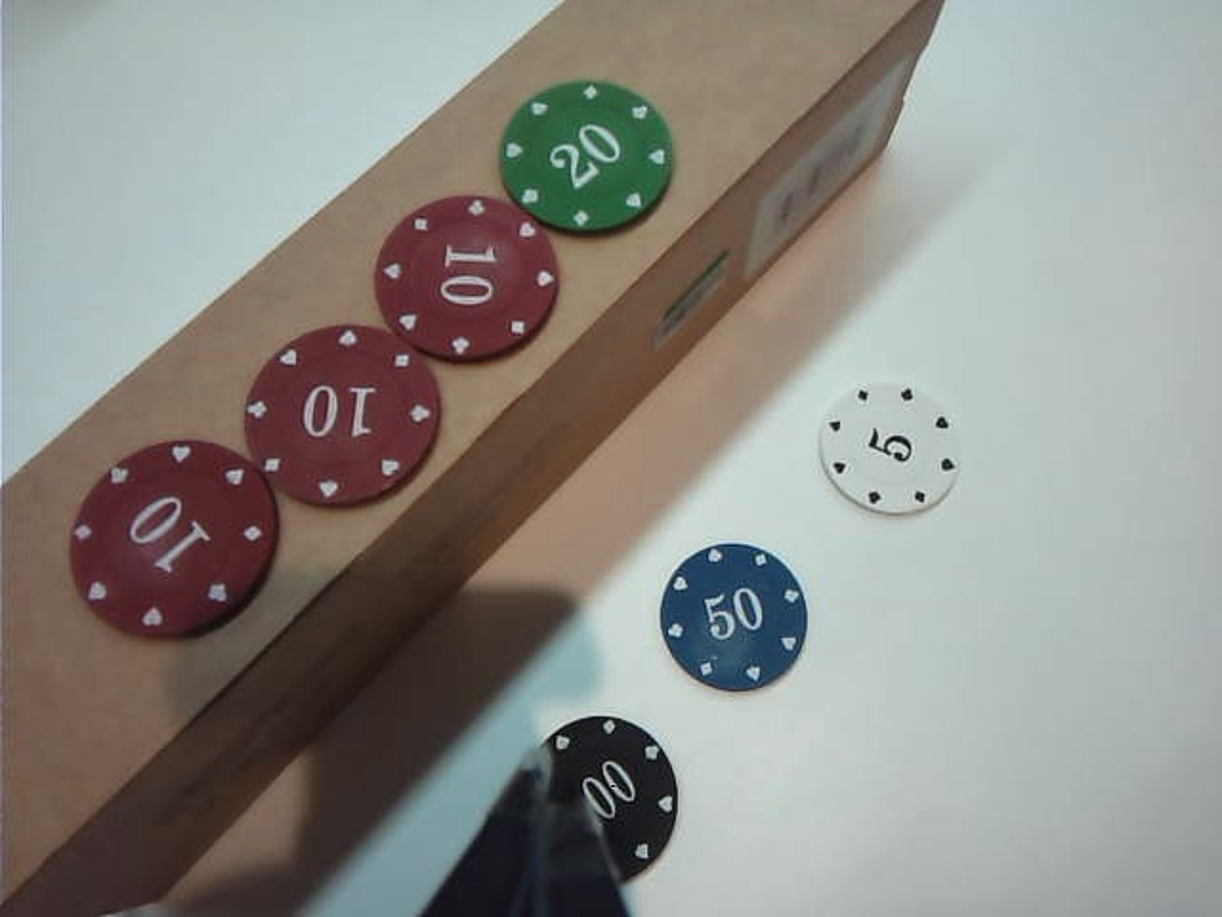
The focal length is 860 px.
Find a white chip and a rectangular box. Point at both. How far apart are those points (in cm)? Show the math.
White chip: pixel (888, 444), depth ≈ 24.4 cm
Rectangular box: pixel (142, 744), depth ≈ 15.7 cm
Difference in the image plane ≈ 17.0 cm
Depth difference = 24.4 − 15.7 = 8.7 cm
Straight-line distance = √(difference in the image plane² + depth difference²) = √(17.0² + 8.7²) = 19.1 cm
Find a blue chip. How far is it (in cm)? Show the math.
Location: (732, 602)
Opposite edges: (661, 618), (806, 618)
Size in pixels = 806 − 661 = 145 px
Real size ≈ 3.8 cm
Distance from the camera = focal length × real size ÷ size in pixels = 860 × 3.8 ÷ 145 = 22.5 cm
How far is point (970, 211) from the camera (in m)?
0.267
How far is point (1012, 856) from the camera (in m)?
0.213
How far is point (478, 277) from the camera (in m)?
0.182
